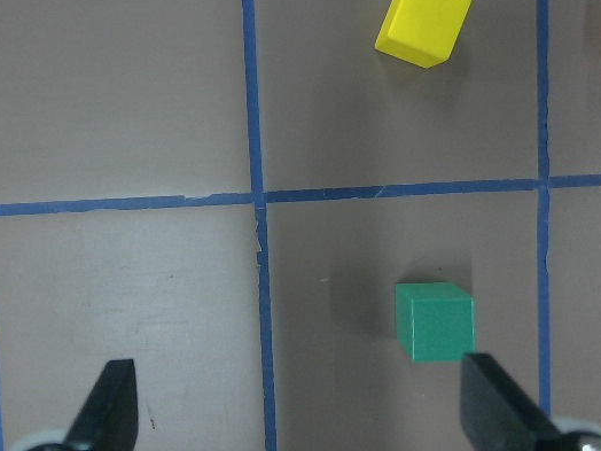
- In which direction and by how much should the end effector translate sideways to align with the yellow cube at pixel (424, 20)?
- Right: 11 centimetres.
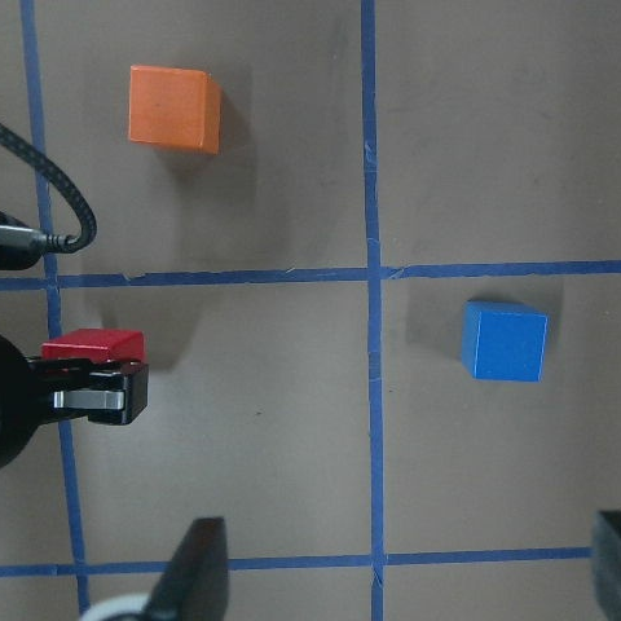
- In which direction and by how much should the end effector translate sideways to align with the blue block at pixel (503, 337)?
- Right: 9 centimetres.
